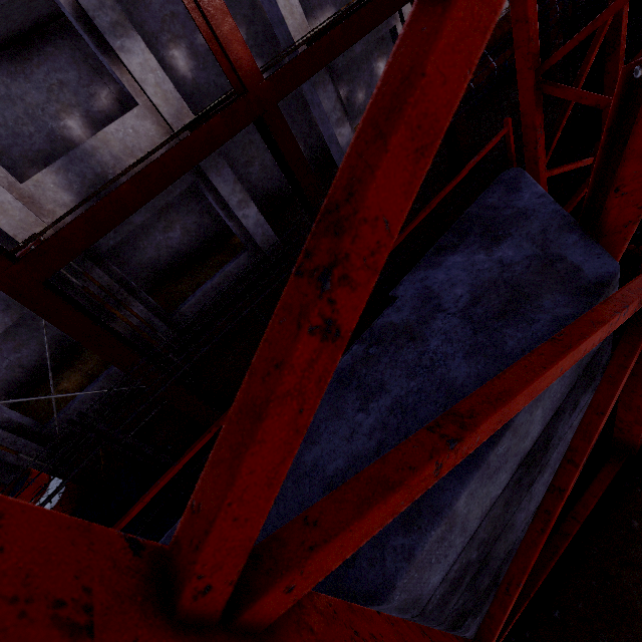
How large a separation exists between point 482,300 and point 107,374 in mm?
9087

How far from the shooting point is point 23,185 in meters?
6.39

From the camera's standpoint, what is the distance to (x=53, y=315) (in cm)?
404

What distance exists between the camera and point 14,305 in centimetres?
685

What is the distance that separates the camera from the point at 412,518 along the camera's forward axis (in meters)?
1.56

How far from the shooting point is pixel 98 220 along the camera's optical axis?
400 cm

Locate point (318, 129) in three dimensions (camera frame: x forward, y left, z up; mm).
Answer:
(13727, 107, 8172)

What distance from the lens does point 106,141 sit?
691 centimetres

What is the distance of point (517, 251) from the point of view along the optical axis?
2.38 m

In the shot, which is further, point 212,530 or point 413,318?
point 413,318

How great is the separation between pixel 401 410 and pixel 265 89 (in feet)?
16.1

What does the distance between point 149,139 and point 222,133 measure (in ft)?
13.3

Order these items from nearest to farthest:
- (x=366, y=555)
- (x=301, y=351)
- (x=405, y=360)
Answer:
(x=301, y=351), (x=366, y=555), (x=405, y=360)

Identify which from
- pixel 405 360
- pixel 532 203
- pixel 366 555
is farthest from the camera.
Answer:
pixel 532 203

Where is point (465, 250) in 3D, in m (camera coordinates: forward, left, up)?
(2.65, -1.20, 0.58)

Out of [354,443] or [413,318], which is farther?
[413,318]

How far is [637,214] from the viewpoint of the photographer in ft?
6.63

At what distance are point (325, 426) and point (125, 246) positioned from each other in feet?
38.2

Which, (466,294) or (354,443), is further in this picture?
(466,294)

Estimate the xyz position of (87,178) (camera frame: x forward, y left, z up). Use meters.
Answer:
(6.91, 5.02, 3.08)

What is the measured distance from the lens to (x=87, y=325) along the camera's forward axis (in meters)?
4.27

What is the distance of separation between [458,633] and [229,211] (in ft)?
29.6

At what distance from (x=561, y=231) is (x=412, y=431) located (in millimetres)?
1813
